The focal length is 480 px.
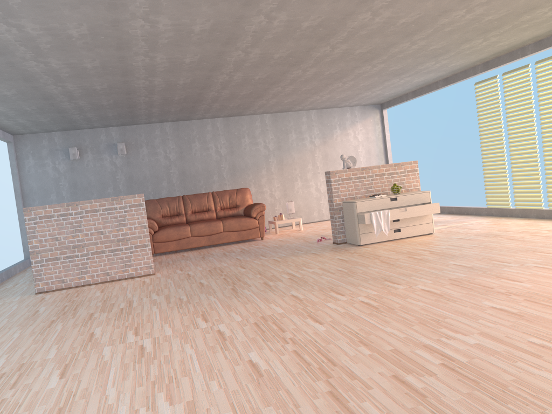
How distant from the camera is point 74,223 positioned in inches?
232

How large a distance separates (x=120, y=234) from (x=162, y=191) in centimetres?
376

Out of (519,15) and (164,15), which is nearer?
(164,15)

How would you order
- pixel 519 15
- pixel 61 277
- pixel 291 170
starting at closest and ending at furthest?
pixel 519 15, pixel 61 277, pixel 291 170

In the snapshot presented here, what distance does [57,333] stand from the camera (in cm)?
386

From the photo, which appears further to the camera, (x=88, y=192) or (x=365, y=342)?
(x=88, y=192)

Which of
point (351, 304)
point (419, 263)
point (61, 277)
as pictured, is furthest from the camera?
point (61, 277)

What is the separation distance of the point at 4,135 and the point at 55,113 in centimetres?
172

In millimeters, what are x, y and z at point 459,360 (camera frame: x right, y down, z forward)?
(914, 766, 2387)

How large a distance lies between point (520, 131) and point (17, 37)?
21.6ft

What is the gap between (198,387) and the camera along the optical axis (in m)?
2.45

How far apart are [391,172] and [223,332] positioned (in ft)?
14.6

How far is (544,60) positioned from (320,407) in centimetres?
633

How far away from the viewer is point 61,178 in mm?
9226

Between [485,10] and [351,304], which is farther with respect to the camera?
[485,10]

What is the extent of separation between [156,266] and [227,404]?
16.3 ft

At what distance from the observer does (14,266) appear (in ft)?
26.2

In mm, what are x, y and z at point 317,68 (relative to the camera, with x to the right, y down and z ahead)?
(572, -1900, 6542)

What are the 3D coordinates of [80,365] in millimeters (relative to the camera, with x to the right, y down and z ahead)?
(-1237, 998, 3017)

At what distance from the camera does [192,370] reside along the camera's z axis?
270 centimetres

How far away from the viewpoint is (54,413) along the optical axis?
235 cm

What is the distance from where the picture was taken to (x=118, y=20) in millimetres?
3924

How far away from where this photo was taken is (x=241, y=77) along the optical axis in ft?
21.5
